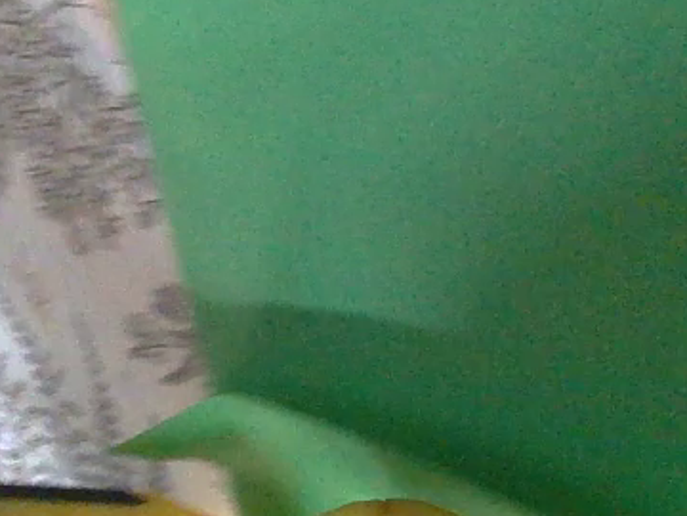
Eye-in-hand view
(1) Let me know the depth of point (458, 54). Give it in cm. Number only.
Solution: 7.7
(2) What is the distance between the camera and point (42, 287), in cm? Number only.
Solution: 16.5
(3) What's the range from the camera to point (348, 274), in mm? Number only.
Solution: 97
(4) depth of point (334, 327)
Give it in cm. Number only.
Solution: 10.2
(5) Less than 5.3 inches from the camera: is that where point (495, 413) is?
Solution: yep
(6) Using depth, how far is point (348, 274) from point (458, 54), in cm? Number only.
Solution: 3.3
